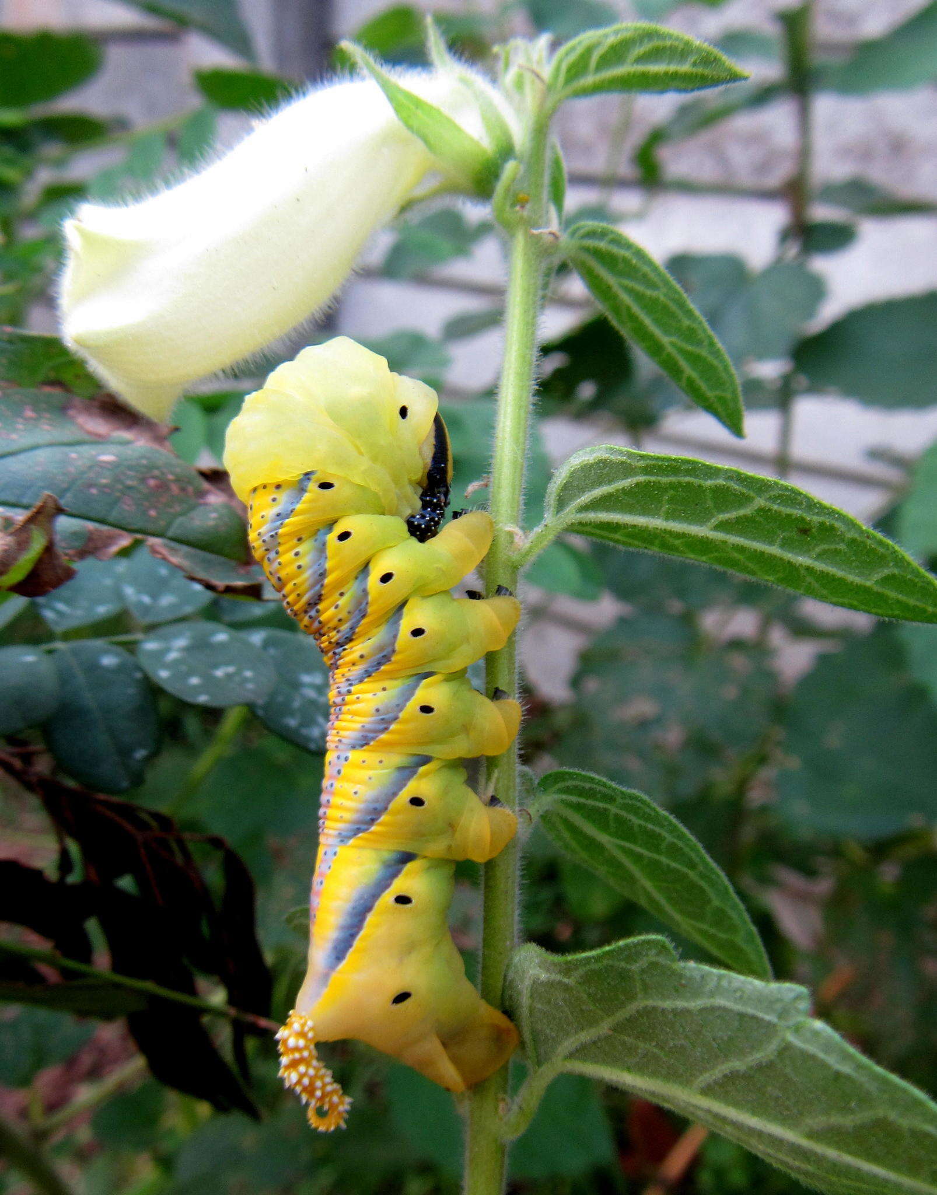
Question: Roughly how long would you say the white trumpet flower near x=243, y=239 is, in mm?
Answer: 60 mm, roughly.

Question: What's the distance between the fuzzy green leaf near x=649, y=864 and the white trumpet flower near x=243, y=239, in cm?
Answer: Somewhere around 9.1 cm.

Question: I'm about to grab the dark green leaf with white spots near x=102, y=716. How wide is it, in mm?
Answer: Just about 21 mm.

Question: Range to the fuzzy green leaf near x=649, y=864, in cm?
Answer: The fuzzy green leaf near x=649, y=864 sits about 14.7 cm away.

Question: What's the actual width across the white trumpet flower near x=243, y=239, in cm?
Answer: Probably around 2.2 cm.

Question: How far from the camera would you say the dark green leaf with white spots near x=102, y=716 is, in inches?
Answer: Estimated at 6.4 in.

